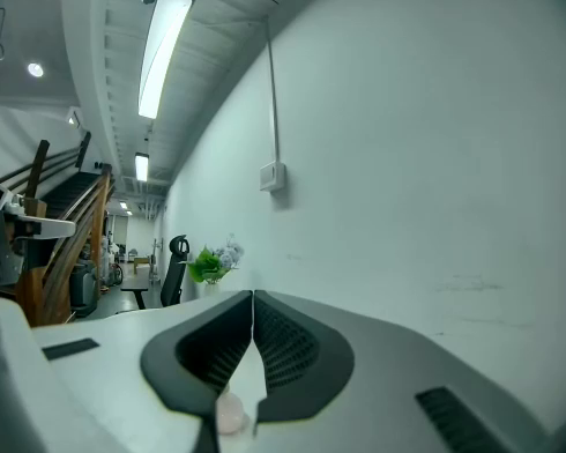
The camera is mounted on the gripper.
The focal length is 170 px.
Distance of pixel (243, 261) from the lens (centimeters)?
74.2

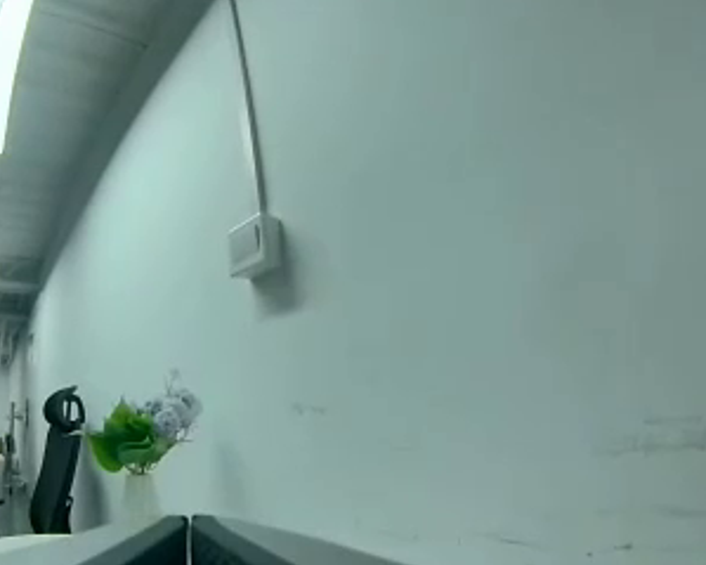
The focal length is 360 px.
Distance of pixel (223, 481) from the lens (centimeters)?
56.3

